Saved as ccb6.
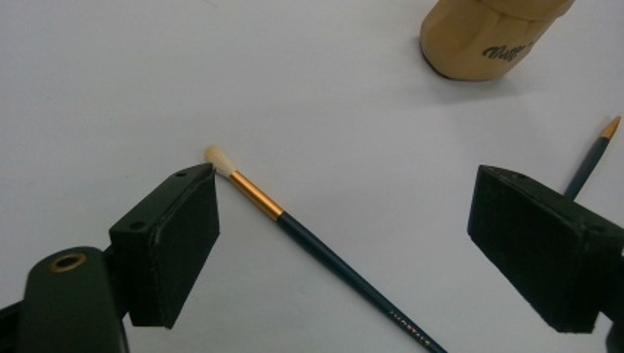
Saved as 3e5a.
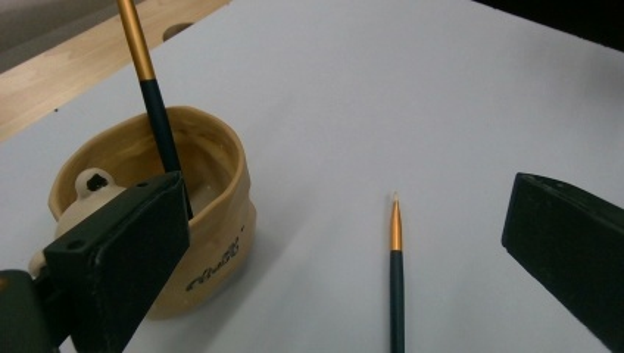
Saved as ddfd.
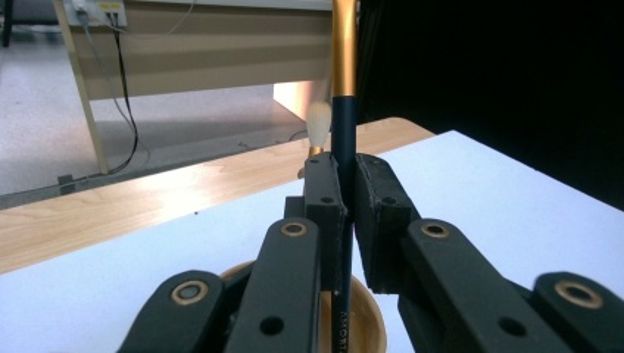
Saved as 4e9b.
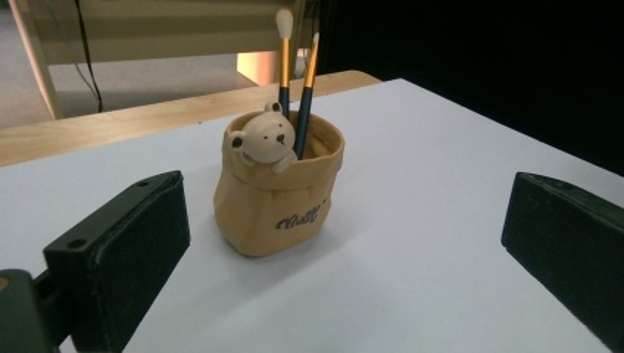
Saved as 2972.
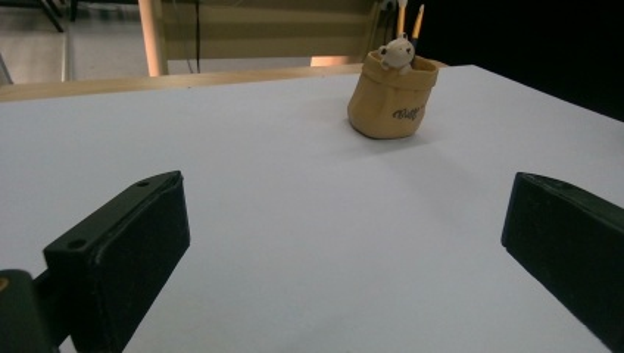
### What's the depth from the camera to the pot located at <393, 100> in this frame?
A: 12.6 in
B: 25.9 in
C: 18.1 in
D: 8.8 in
A

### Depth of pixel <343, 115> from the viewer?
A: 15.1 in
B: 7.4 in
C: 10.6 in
A

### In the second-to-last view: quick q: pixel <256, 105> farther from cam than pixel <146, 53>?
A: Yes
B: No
B

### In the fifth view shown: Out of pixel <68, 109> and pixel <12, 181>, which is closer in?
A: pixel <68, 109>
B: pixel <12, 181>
B

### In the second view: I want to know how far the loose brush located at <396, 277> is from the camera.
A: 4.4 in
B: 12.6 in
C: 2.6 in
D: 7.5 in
D

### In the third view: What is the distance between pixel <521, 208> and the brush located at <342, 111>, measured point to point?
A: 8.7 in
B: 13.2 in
B

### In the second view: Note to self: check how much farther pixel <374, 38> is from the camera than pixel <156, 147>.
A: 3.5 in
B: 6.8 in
B

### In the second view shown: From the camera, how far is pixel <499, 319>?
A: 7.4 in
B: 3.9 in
A

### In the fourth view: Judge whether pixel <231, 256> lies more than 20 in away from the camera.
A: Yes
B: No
B

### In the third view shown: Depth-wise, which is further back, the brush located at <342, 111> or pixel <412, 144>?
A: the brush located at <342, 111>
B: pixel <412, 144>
B

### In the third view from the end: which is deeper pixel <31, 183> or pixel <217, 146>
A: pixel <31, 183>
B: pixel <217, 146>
B

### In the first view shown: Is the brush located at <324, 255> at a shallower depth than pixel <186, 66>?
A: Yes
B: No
A

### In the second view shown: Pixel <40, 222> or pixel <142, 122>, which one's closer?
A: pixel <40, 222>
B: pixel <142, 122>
B

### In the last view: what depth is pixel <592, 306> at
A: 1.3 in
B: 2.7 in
B

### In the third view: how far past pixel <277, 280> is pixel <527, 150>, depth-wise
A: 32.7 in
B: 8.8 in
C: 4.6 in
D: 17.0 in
A

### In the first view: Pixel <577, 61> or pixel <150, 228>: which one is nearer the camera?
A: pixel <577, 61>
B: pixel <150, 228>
B

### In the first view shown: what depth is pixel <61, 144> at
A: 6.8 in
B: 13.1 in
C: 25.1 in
A

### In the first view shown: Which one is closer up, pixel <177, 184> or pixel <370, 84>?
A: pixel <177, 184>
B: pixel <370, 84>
A

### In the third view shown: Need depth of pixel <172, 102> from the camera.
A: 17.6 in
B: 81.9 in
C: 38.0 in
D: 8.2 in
B

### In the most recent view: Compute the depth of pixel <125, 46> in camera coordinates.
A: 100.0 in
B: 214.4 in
A

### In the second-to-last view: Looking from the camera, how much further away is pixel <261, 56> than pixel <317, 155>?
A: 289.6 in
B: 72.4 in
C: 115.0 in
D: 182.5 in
B

